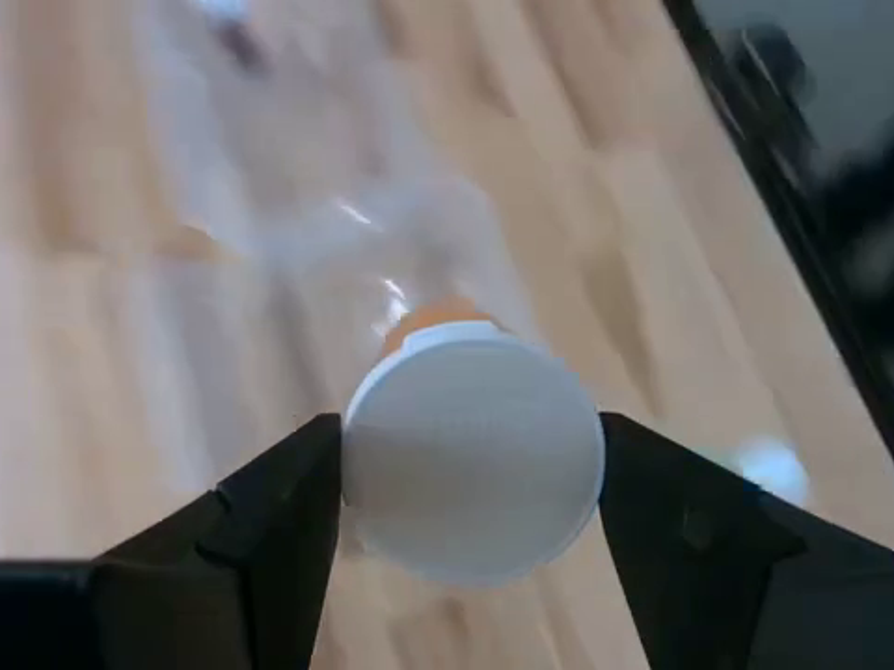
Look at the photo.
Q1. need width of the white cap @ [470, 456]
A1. I'd estimate 4.4 cm.

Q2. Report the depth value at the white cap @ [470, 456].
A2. 9.7 cm or so.

